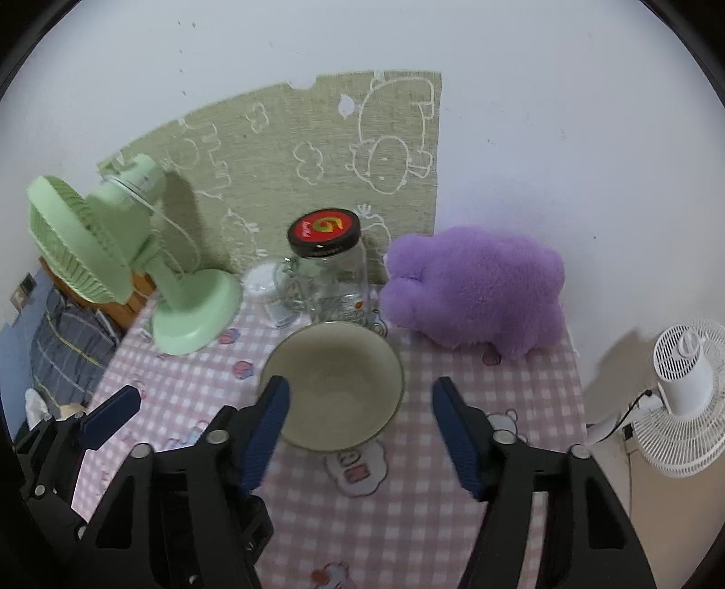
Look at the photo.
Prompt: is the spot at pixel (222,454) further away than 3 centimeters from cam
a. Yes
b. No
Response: a.

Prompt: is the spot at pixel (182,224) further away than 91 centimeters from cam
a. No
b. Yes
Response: a.

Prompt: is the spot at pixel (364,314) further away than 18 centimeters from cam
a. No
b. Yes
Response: b.

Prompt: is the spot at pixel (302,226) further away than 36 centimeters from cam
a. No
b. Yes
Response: a.

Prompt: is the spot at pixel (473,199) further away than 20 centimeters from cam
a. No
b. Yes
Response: b.

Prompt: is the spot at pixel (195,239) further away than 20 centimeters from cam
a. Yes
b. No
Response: a.

